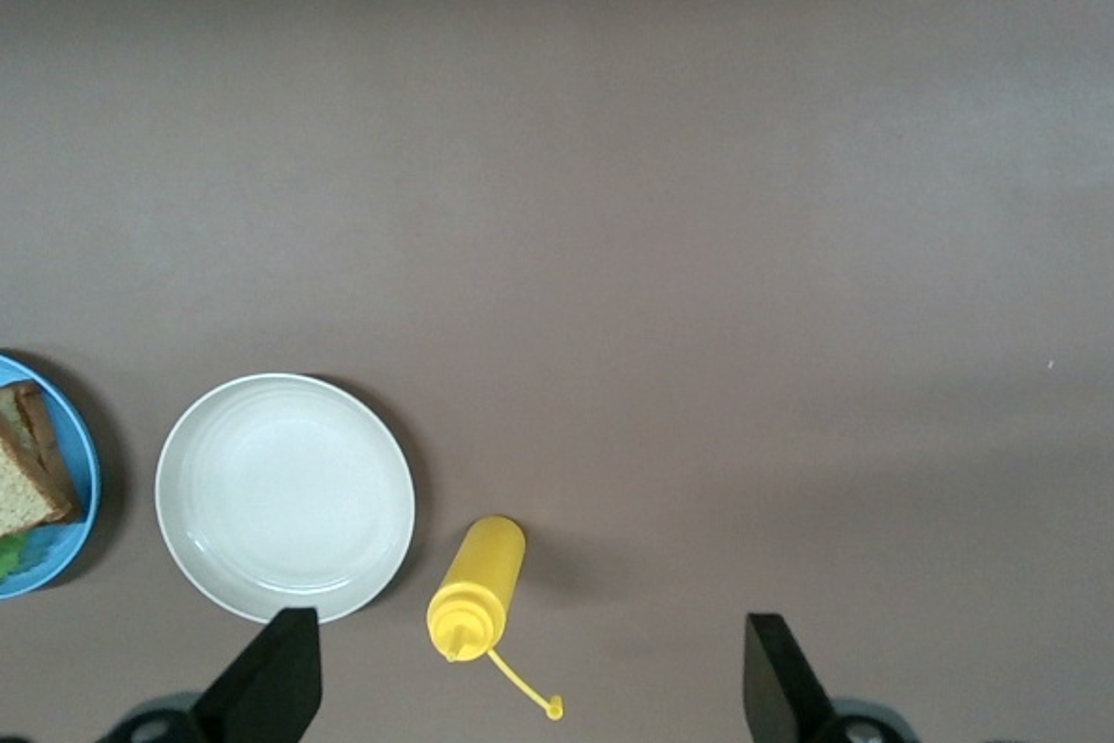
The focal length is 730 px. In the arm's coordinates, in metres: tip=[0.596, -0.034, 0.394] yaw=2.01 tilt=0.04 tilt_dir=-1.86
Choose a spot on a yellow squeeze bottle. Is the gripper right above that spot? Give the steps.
Yellow squeeze bottle: pixel (471, 605)
Spot straight below the gripper: (582, 397)
Gap right in the picture ≈ -0.064 m
Gap up in the picture ≈ -0.104 m
Picture right, in the arm's axes = (cos(yaw), sin(yaw)) = (cos(2.01), sin(2.01)) = (-0.425, 0.905)
Picture up, in the arm's axes = (-sin(yaw), cos(yaw)) = (-0.905, -0.425)
Move = gap right × picture right + gap up × picture up = -0.064 × (-0.425, 0.905) + (-0.104) × (-0.905, -0.425) = (0.121, -0.014) m
New position = tip + move = (0.596, -0.034) + (0.121, -0.014) = (0.717, -0.048) m
Length of the move = √(0.121² + (-0.014)²) = 0.122 m
Lined up (within 0.02 m)? 0.122 ≥ 0.02, so no
